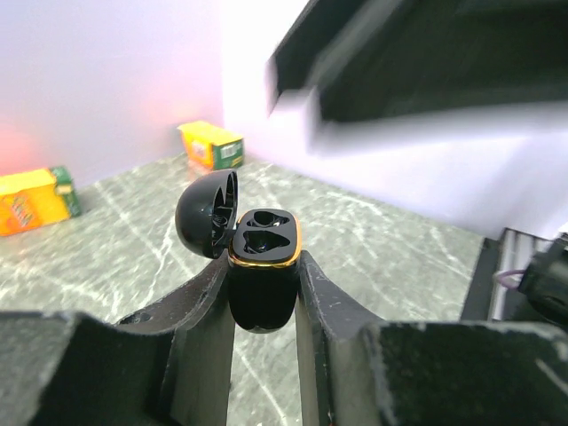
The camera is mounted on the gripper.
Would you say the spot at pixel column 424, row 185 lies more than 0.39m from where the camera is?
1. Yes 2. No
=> 1
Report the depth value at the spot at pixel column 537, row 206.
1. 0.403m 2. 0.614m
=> 2
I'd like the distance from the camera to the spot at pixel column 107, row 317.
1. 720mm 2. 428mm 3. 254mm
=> 2
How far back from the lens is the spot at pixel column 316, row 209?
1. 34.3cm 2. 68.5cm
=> 2
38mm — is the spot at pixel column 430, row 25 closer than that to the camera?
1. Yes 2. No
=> 2
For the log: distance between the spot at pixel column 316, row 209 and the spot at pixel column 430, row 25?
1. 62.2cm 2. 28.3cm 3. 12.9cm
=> 1
